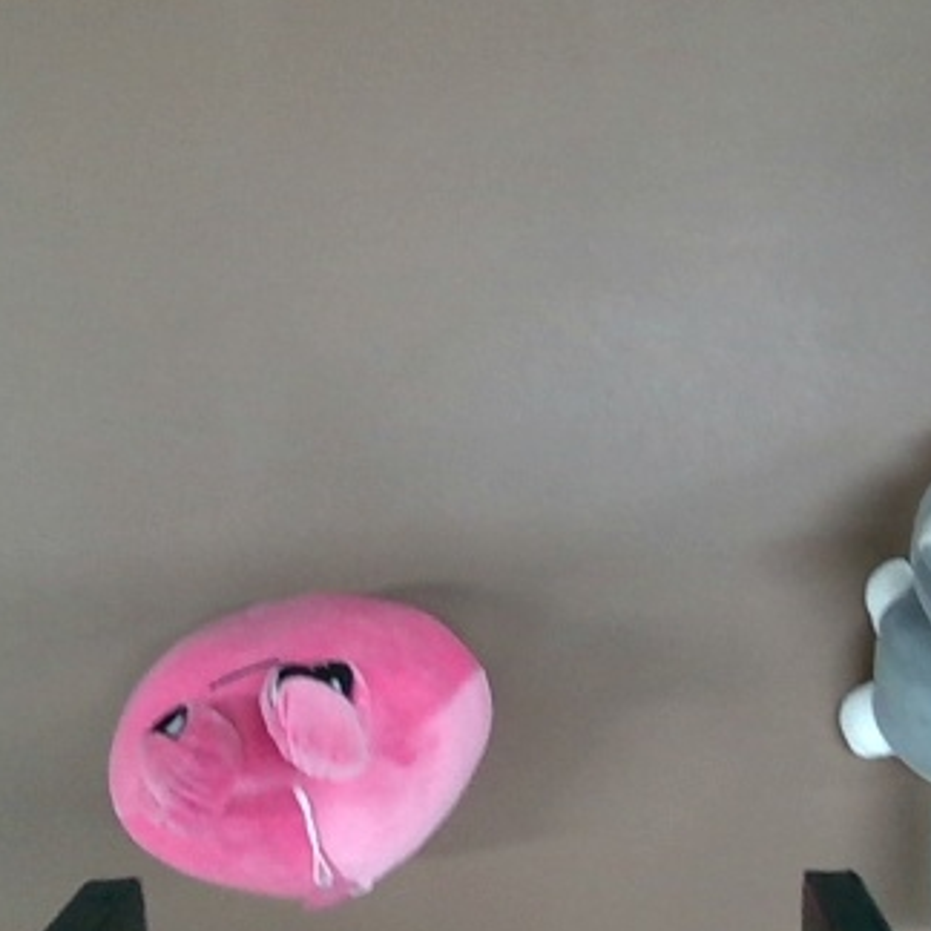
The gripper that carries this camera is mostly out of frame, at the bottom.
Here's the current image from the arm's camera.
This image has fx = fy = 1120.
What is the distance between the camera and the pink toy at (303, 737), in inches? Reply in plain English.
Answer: From the lens, the pink toy at (303, 737) is about 17.8 inches away.
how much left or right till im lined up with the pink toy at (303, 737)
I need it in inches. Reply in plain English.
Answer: In the left-right direction, the pink toy at (303, 737) is displaced from the claw by 3.4 inches left.
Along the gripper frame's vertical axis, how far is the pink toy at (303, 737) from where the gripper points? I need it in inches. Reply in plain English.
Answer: The gripper's vertical error to the pink toy at (303, 737), expressed in its own frame, is 2.9 inches down.
